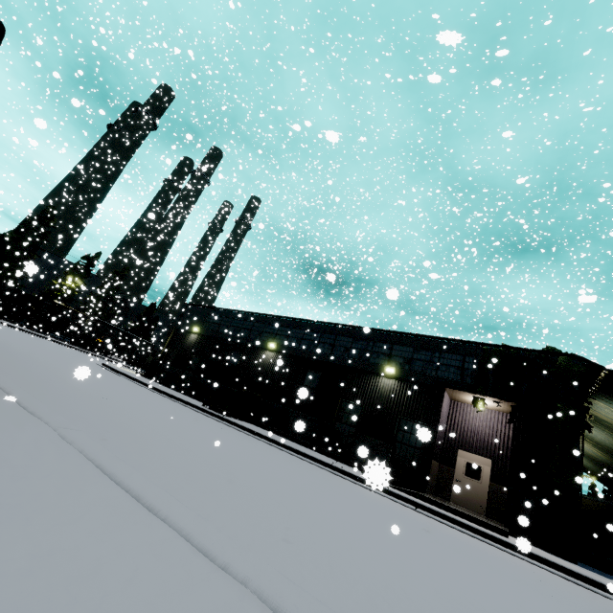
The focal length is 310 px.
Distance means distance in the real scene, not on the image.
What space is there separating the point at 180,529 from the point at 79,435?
2.05 metres

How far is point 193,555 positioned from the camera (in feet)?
6.41

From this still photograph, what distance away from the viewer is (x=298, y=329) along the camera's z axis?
2258 centimetres

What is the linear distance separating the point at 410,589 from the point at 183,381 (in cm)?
2538

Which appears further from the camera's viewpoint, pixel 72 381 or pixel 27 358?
pixel 27 358

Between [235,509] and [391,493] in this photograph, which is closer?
[235,509]

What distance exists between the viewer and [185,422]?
34.6 ft

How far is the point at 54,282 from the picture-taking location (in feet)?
167

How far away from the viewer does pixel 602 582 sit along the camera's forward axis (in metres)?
8.53

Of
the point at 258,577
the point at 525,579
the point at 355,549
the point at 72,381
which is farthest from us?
the point at 72,381

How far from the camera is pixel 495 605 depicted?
4105mm

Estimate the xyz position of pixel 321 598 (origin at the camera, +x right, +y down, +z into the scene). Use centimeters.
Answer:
(13, 247, 260)

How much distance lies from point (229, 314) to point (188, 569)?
26.0 meters

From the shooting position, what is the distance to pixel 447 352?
16656 millimetres

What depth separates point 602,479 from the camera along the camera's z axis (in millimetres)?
26438

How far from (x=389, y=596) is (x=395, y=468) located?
1336 centimetres

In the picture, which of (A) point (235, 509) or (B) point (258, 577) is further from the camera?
(A) point (235, 509)

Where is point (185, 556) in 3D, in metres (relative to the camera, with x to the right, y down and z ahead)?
(-0.74, 1.54, 1.88)

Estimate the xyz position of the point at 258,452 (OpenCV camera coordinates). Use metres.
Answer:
(-1.60, 4.84, 10.16)

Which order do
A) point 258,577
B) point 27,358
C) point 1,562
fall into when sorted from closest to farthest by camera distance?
point 1,562 → point 258,577 → point 27,358

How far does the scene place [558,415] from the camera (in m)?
10.3

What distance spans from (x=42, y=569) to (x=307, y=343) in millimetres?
20239

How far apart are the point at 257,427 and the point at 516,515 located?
43.5ft
